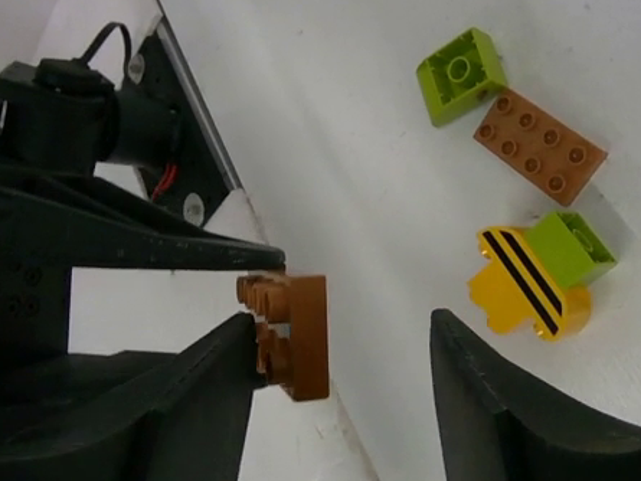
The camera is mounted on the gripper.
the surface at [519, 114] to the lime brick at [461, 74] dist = 4.0 cm.
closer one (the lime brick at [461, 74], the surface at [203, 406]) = The surface at [203, 406].
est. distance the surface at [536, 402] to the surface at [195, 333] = 45.2 cm.
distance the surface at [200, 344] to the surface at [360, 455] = 28.4 cm.
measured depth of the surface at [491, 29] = 30.3 cm.
